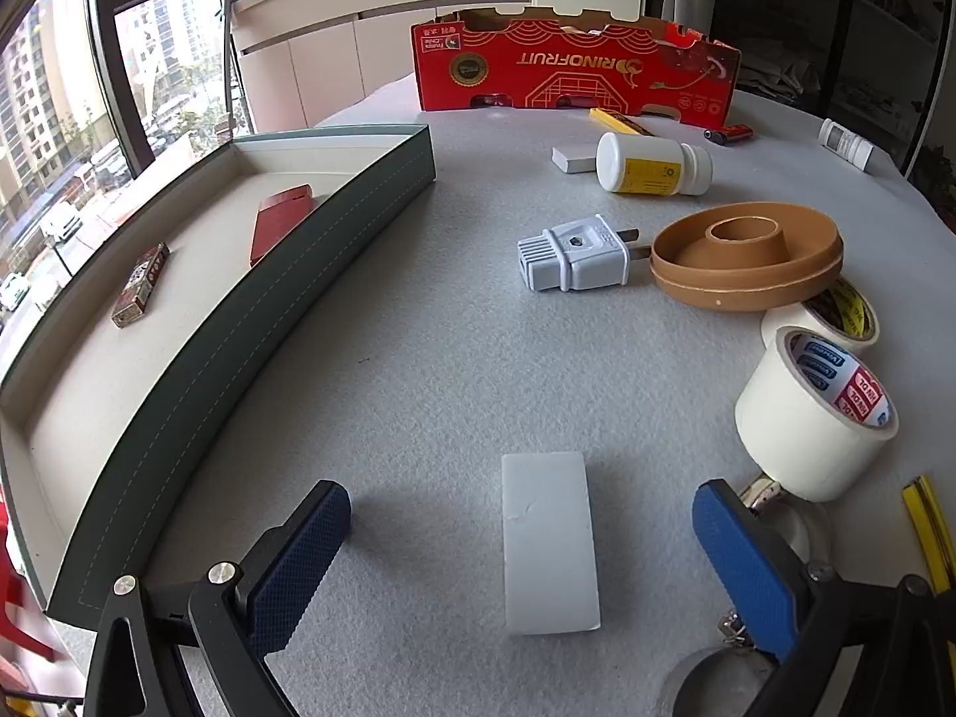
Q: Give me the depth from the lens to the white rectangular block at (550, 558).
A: Roughly 9.8 centimetres.
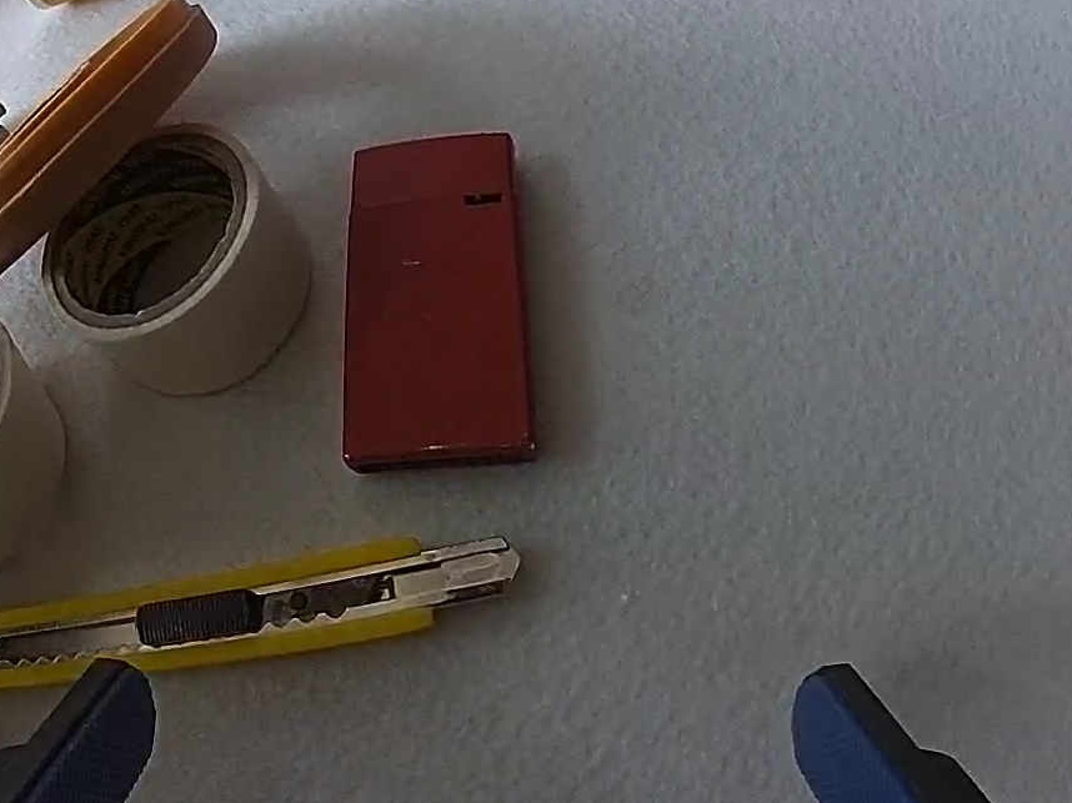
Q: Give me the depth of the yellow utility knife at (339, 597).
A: Roughly 13.1 centimetres.
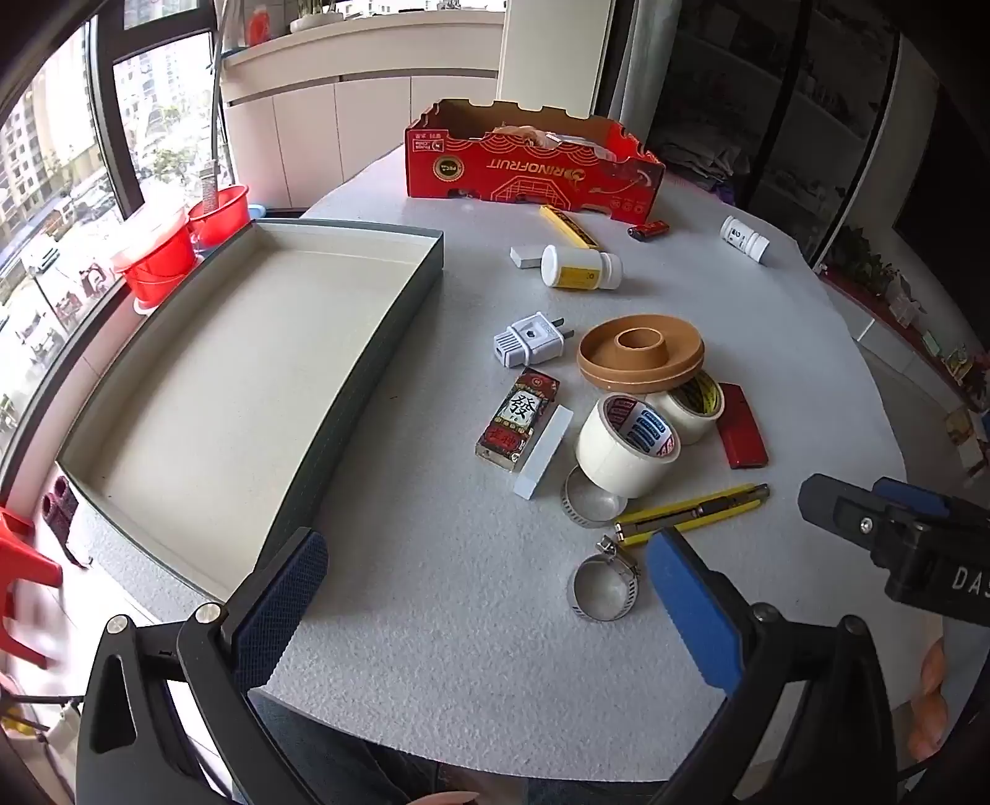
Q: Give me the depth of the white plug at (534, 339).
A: Roughly 24.1 centimetres.
